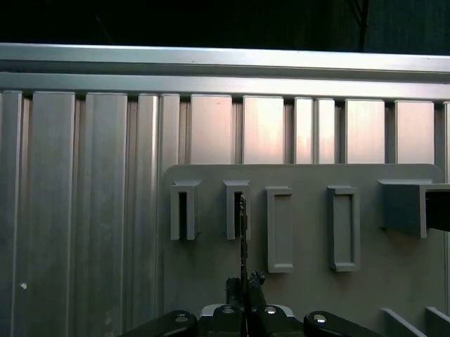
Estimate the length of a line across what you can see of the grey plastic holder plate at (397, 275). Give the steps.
True span: about 21.1 cm
Edge pixels: (160, 247), (444, 247)
Span in the image = 444 - 160 = 284 px
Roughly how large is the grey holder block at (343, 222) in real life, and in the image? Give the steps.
True span: about 5.9 cm
Edge pixels: (343, 186), (343, 271)
Span in the image = 271 - 186 = 85 px
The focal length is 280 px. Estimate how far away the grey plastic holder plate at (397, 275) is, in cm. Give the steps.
Distance = focal length * true span / span in the image = 280 * 21.1 / 284 = 20.8 cm
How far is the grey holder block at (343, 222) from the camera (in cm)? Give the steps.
Distance = focal length * true span / span in the image = 280 * 5.9 / 85 = 19.4 cm
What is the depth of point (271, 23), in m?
1.047
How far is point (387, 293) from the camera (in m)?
0.203
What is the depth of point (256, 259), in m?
0.201
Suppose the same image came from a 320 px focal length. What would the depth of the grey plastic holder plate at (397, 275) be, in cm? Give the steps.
Distance = focal length * true span / span in the image = 320 * 21.1 / 284 = 23.8 cm
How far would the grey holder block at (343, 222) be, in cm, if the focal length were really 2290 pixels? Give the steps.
Distance = focal length * true span / span in the image = 2290 * 5.9 / 85 = 159.0 cm
